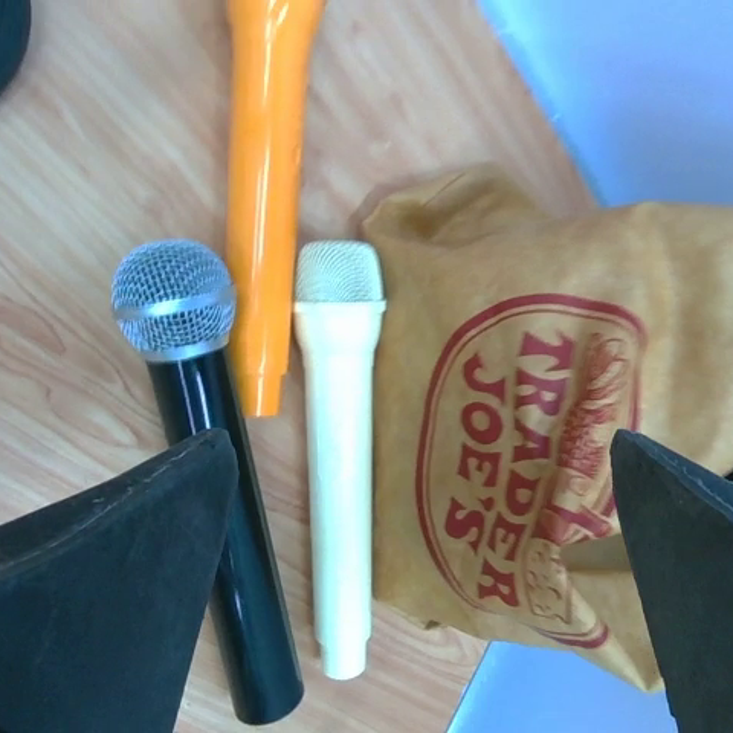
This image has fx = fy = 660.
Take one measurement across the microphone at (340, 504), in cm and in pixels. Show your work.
True size ≈ 23.3 cm
Opposite edges: (340, 242), (340, 678)
Size in pixels = 678 - 242 = 436 px
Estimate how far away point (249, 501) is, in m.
0.112
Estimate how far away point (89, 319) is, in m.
0.283
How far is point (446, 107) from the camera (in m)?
0.409
